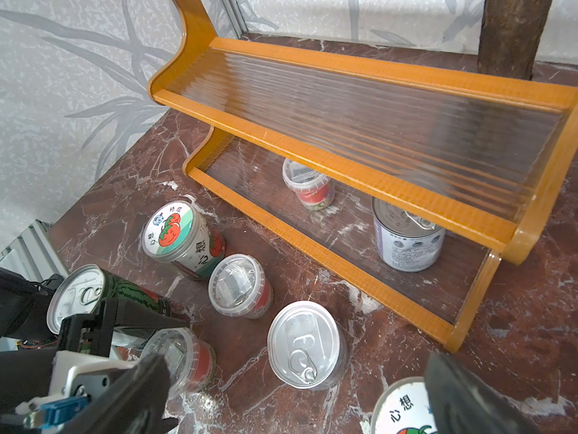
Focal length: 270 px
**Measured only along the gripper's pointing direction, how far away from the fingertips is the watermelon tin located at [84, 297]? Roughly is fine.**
~176 mm

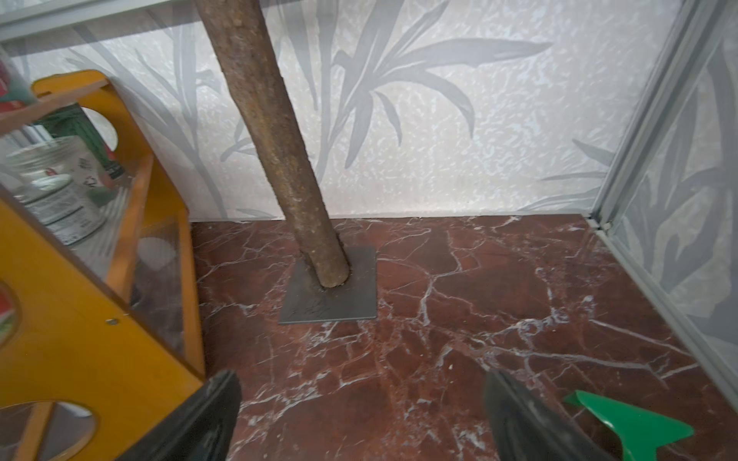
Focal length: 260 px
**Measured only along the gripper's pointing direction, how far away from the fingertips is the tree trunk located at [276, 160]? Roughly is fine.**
~221 mm

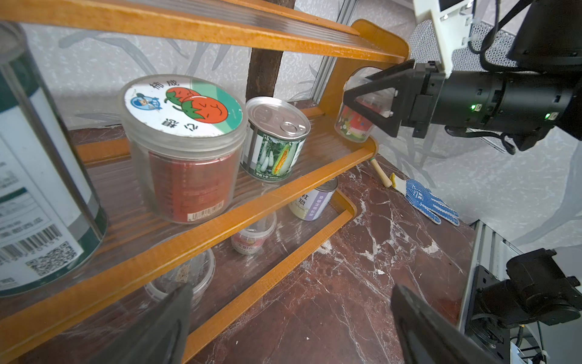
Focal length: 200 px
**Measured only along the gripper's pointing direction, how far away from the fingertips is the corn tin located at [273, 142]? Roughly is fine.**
~140 mm

